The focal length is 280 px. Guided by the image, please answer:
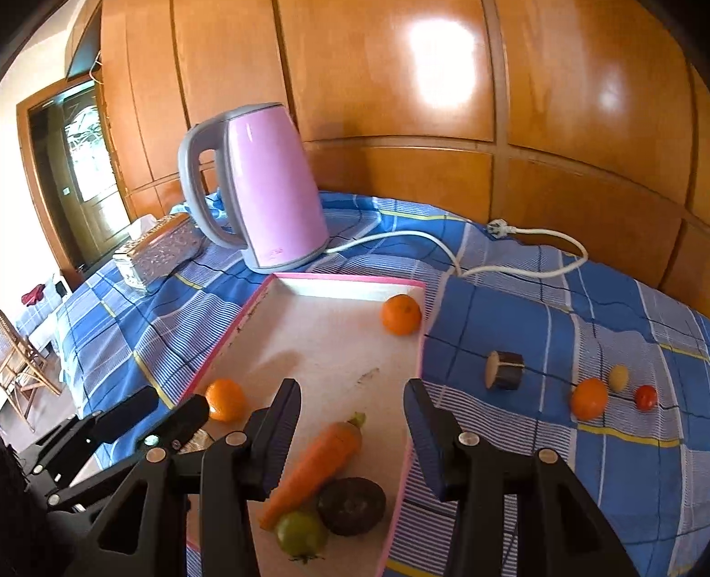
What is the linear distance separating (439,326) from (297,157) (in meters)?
0.281

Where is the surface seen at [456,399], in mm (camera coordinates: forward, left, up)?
(211, -86, -92)

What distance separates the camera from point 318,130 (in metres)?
0.479

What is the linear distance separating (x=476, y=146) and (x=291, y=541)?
0.515 metres

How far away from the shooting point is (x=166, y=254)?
448mm

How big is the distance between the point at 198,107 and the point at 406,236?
25.63 inches

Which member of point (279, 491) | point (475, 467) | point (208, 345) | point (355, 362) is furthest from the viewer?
point (208, 345)

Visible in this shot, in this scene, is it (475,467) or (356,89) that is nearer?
(475,467)

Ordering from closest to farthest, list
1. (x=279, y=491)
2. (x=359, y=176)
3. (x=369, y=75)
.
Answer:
(x=279, y=491) → (x=369, y=75) → (x=359, y=176)

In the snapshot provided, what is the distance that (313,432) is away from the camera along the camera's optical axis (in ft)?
0.643

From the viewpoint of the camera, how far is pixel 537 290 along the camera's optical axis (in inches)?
12.32

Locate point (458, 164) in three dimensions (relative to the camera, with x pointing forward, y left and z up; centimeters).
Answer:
(40.5, -16.8, 20.6)

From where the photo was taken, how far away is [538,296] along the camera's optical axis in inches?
12.03

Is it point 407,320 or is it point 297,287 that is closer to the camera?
point 407,320

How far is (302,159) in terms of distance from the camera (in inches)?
13.94

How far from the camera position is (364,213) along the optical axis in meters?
0.511

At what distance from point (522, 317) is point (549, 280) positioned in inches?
4.30

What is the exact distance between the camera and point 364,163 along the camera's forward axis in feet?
1.578

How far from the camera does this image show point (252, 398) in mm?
224

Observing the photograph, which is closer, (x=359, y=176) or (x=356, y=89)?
(x=356, y=89)

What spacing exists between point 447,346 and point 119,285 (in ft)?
2.278

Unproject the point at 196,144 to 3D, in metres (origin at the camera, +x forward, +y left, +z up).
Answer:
(0.262, 0.186, 0.176)

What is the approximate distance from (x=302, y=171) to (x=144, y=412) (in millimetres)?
336
